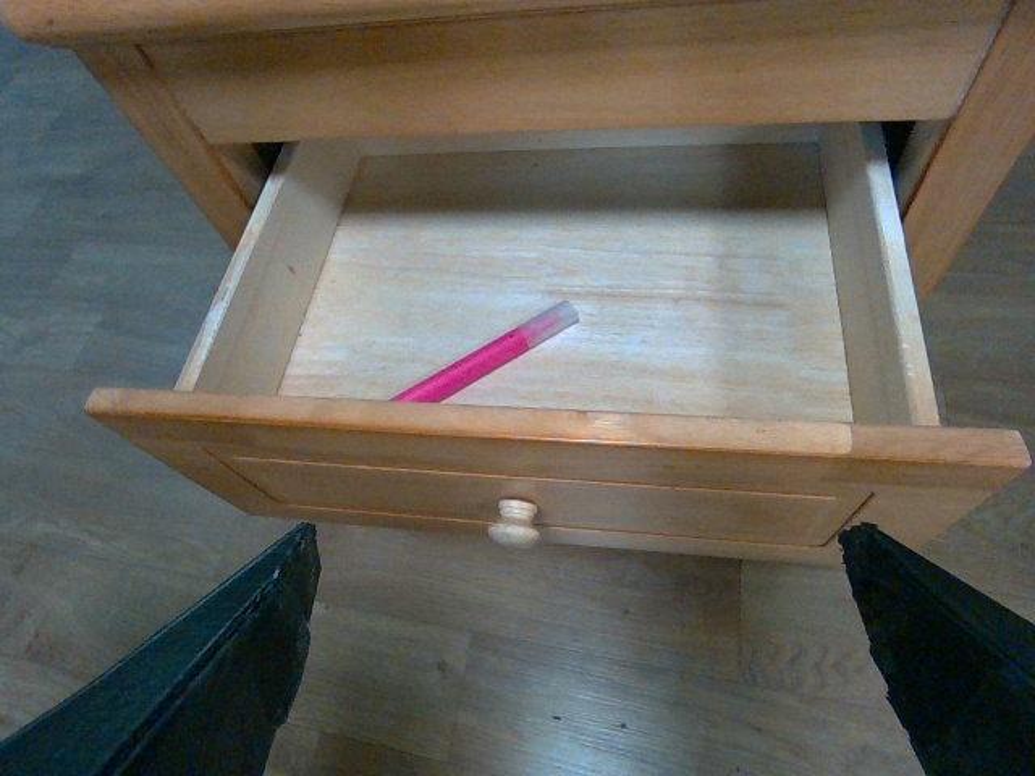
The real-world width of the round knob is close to 2 cm.
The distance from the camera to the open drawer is 28 cm.
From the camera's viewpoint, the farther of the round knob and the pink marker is the pink marker.
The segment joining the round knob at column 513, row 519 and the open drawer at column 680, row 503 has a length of 7 cm.
